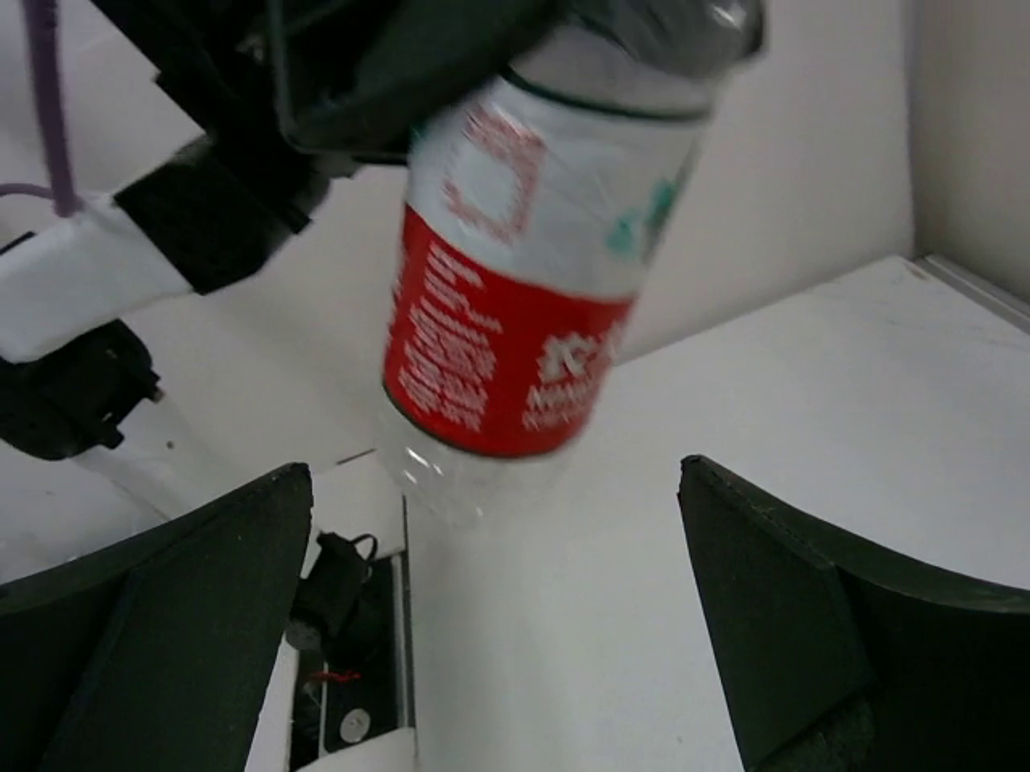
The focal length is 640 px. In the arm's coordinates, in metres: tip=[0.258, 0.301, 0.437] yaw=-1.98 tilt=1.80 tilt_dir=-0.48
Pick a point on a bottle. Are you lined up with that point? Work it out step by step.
Bottle: pixel (539, 274)
Spot straight below the gripper: below the picture
Error right in the picture: about 0.023 m
Error up in the picture: about 0.012 m
Picture right, in the arm's axes = (cos(yaw), sin(yaw)) = (cos(-1.98), sin(-1.98)) = (-0.398, -0.917)
Picture up, in the arm's axes = (-sin(yaw), cos(yaw)) = (0.917, -0.398)
Move = error right * picture right + error up * picture up = 0.023 * (-0.398, -0.917) + 0.012 * (0.917, -0.398) = (0.002, -0.026) m
New position = tip + move = (0.258, 0.301) + (0.002, -0.026) = (0.260, 0.275) m
Distance to move = sqrt(0.002^2 + (-0.026)^2) = 0.026 m
Lined up (within 0.02 m)? 0.026 >= 0.02, so no
